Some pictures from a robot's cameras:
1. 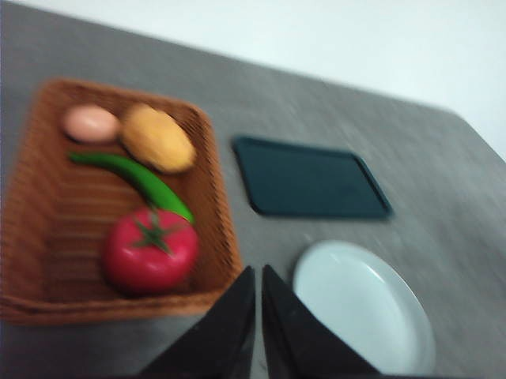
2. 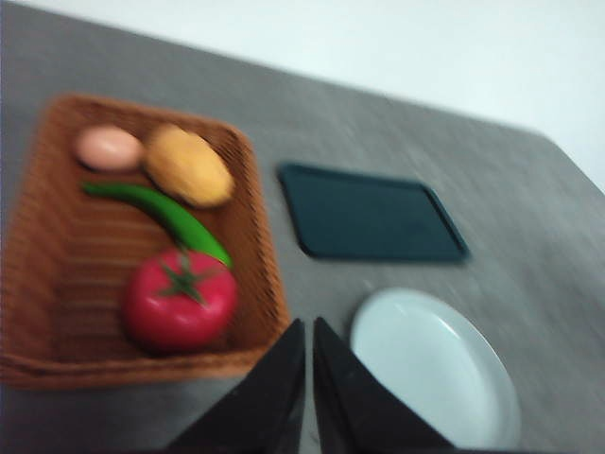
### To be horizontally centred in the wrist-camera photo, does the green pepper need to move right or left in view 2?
Right.

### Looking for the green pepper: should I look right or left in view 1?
Left.

